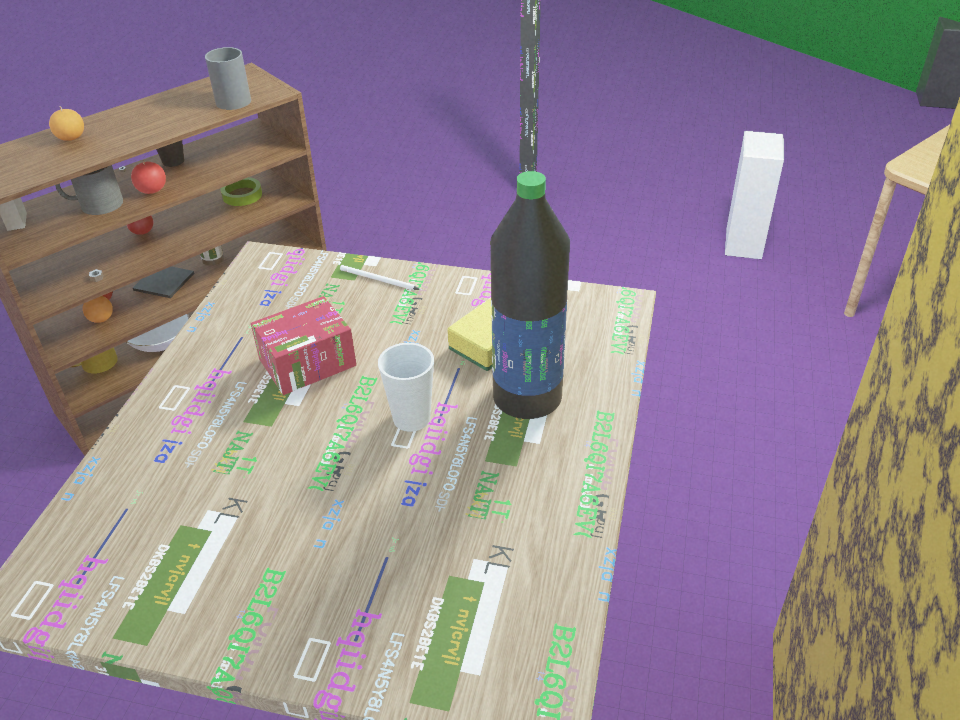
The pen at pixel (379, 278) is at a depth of 53 inches.
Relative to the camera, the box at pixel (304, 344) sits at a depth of 45 inches.
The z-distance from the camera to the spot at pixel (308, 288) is 52 inches.
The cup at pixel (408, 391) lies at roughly 41 inches from the camera.
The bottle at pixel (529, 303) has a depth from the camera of 39 inches.
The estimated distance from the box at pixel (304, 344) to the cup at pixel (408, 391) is 7 inches.
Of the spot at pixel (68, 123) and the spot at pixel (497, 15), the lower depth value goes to the spot at pixel (68, 123).
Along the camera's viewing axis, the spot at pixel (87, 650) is 35 inches out.
